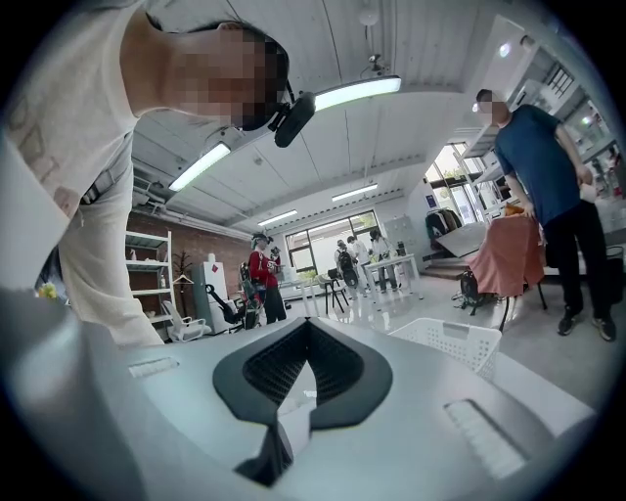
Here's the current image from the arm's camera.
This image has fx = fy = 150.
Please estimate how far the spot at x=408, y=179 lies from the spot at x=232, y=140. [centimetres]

about 456.3 centimetres

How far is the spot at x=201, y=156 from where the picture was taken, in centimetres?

about 142.3 centimetres

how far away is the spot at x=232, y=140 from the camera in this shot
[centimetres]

about 169.2 centimetres

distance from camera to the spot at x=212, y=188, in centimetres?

about 252.1 centimetres

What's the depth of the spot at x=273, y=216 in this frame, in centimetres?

about 391.5 centimetres

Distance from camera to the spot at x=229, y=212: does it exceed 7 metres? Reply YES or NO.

NO

